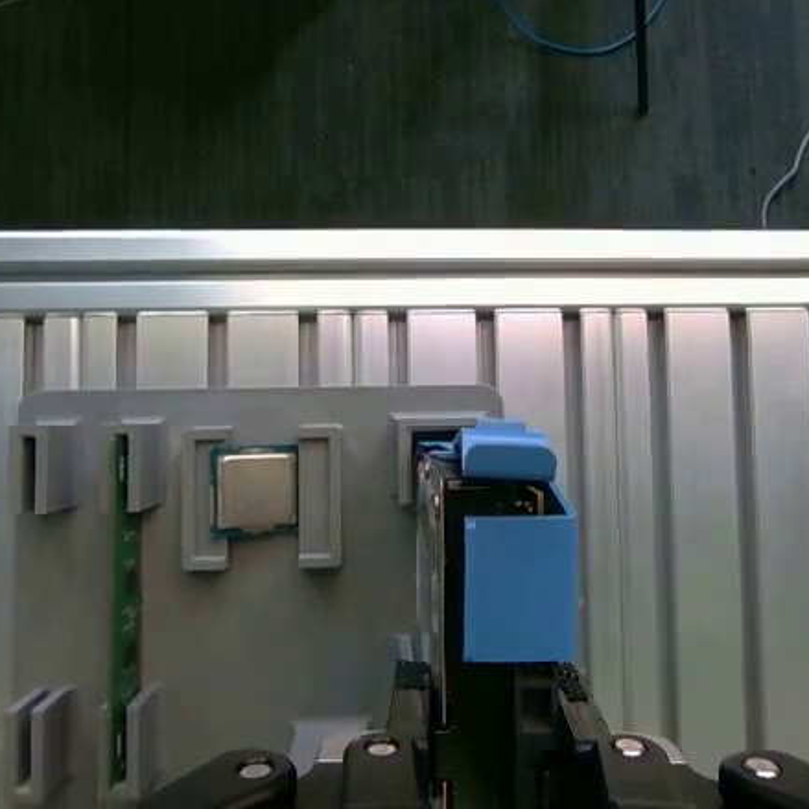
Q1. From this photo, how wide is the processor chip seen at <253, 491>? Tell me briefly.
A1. Best guess: 1.2 inches.

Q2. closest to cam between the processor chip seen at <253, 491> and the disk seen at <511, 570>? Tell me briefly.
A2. The disk, by the look of it.

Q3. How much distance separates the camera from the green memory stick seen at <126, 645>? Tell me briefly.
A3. 11.3 inches.

